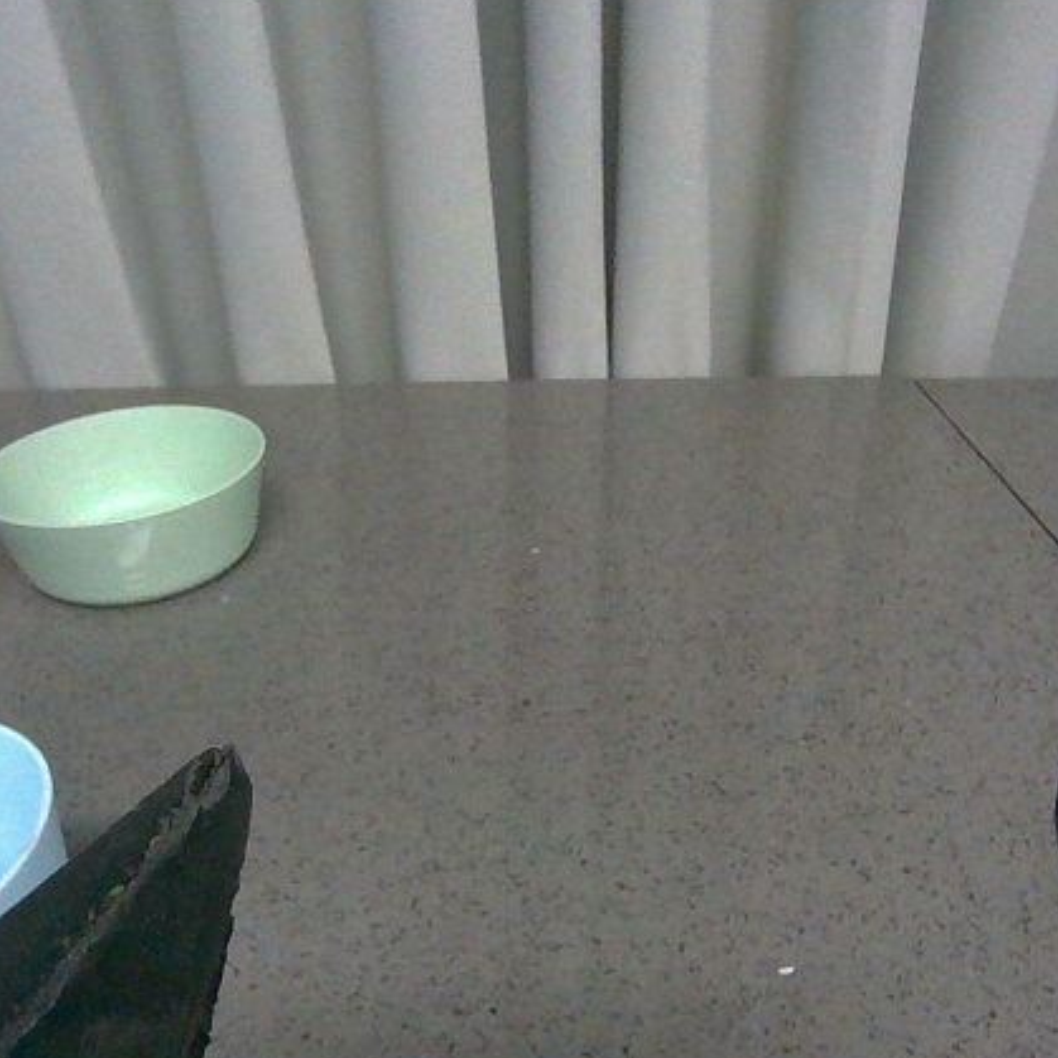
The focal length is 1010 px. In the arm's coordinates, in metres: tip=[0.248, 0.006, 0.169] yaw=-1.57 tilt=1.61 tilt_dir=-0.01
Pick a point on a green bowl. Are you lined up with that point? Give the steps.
Green bowl: pixel (79, 506)
Going straight down, the gripper lands: below the image
Error right in the image ≈ -0.227 m
Error up in the image ≈ 0.339 m
Image right, in the arm's axes = (cos(yaw), sin(yaw)) = (cos(-1.57), sin(-1.57)) = (0.001, -1.000)
Image up, in the arm's axes = (-sin(yaw), cos(yaw)) = (1.000, 0.001)
Move = error right × image right + error up × image up = -0.227 × (0.001, -1.000) + 0.339 × (1.000, 0.001) = (0.339, 0.227) m
Goal = tip + move = (0.248, 0.006) + (0.339, 0.227) = (0.587, 0.233) m
Length of the move = √(0.339² + 0.227²) = 0.408 m
Lined up (within 0.02 m)? 0.408 ≥ 0.02, so no
